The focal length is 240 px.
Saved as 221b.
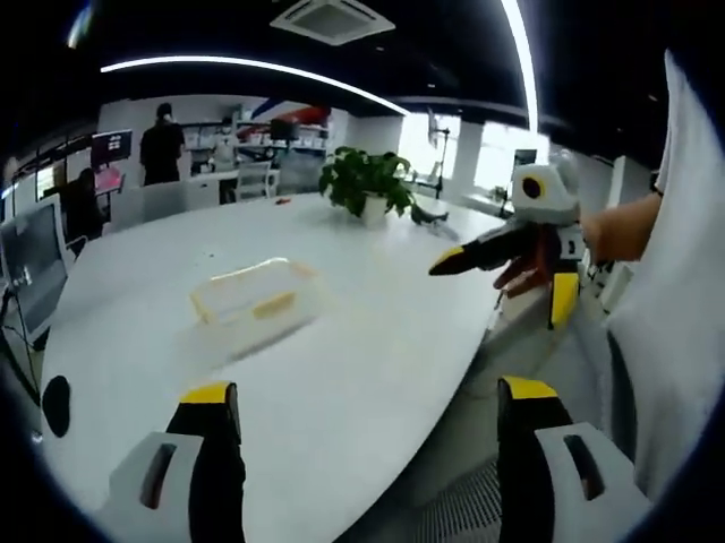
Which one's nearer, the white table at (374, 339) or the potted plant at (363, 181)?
The white table.
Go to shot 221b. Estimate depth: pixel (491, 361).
329 millimetres.
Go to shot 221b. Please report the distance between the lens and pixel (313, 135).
5223 millimetres.
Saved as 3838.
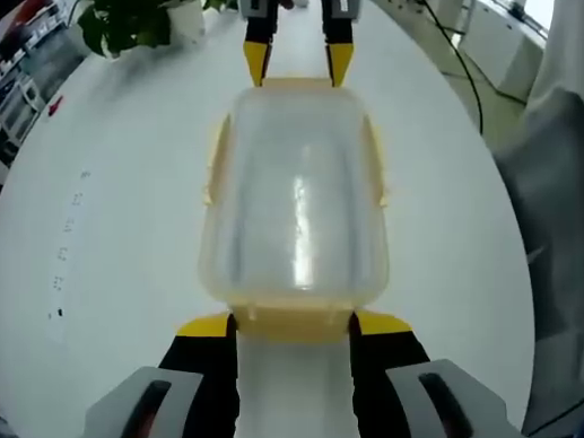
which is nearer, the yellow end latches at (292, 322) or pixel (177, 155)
The yellow end latches at (292, 322).
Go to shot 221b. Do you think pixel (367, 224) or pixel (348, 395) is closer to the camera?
Pixel (348, 395).
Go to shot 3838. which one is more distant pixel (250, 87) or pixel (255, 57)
Pixel (250, 87).
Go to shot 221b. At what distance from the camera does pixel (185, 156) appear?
1923 millimetres.
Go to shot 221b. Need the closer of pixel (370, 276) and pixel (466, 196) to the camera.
Pixel (370, 276).
